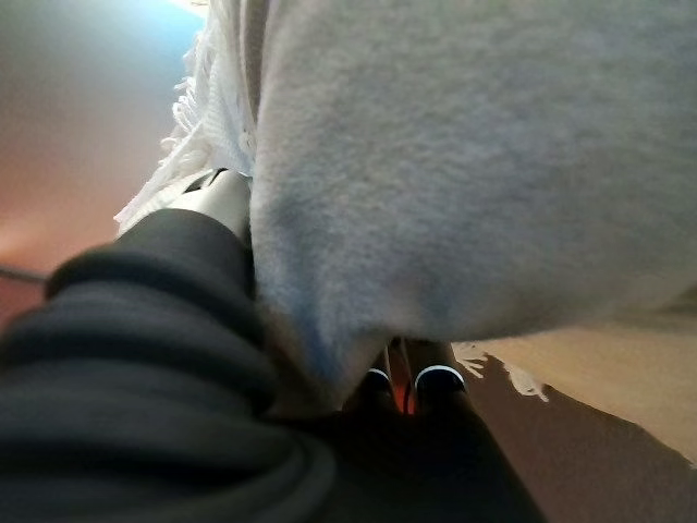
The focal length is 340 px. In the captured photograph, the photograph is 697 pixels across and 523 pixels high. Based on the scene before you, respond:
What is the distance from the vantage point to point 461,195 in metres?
0.067

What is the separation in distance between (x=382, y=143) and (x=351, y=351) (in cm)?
4.6

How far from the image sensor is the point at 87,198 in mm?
899

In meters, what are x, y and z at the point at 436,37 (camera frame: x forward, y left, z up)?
(0.064, -0.021, 0.038)

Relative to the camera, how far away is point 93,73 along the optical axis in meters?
0.830

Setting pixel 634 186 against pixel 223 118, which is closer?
pixel 634 186

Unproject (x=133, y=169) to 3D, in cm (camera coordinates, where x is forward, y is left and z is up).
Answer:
(90.5, 49.9, 18.5)

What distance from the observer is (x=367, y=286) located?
7.4 cm

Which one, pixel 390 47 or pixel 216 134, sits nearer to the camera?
pixel 390 47

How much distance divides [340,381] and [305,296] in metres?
0.021

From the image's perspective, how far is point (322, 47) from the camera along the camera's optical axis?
0.073 metres

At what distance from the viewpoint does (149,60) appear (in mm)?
845

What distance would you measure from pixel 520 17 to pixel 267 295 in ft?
0.232

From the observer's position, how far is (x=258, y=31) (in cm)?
8.8

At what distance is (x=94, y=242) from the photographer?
933 mm

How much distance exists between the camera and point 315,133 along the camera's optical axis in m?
0.076

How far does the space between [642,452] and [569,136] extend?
830 millimetres

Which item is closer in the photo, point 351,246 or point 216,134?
point 351,246

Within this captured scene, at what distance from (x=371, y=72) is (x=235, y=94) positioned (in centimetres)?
5.2

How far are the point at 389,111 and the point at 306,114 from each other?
19mm

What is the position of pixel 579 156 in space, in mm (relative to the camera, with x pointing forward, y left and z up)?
(62, -46, 15)
